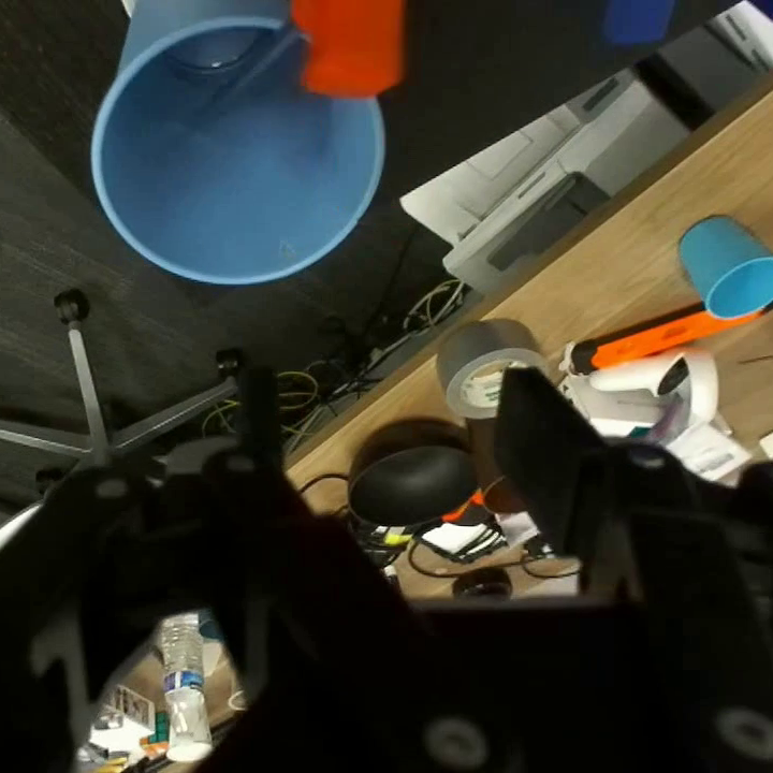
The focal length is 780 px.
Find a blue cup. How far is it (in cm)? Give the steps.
Pixel: (740, 275)
Edge pixels: (709, 219), (760, 310)
Apparent size = √((760 - 709)² + (310 - 219)²) = 104 px
Real size ≈ 10.3 cm
Depth = focal length × real size / apparent size = 780 × 10.3 / 104 = 77.3 cm
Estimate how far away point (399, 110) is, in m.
0.39
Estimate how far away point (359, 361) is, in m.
1.90
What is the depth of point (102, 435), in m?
1.74
